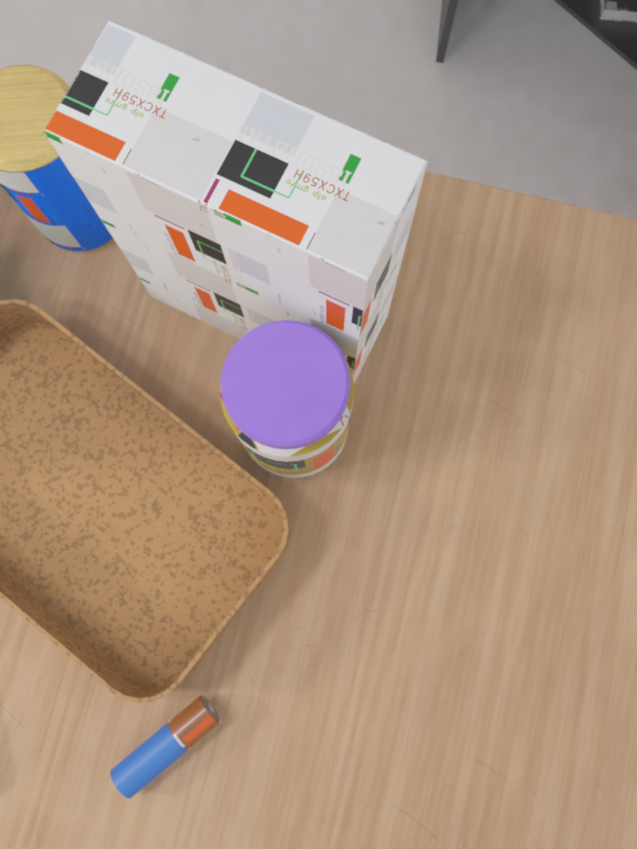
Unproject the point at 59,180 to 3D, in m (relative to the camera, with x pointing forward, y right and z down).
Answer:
(0.452, -0.151, -0.142)

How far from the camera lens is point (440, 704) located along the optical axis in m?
0.494

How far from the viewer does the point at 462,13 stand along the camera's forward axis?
1.442 metres

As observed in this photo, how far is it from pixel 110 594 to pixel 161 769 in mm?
112

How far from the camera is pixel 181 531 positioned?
20.05 inches

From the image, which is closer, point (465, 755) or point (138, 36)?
point (138, 36)

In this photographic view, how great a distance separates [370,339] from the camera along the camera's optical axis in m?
0.484

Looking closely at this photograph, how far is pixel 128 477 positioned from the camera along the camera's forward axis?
20.30 inches

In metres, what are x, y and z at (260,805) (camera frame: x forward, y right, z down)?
(0.485, -0.036, 0.238)

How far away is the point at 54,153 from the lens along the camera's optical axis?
432 millimetres

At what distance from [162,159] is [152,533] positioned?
0.857 ft

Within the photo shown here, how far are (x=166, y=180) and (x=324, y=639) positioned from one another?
0.306 meters

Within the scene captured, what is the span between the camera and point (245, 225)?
1.070 ft

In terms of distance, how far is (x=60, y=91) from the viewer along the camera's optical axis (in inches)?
17.15

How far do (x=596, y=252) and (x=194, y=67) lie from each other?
0.327m

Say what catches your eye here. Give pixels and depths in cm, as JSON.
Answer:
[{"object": "box", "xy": [237, 193], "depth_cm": 32.5}, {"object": "can", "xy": [40, 162], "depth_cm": 43.1}]

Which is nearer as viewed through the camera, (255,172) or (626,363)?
(255,172)

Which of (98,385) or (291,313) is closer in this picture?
(291,313)
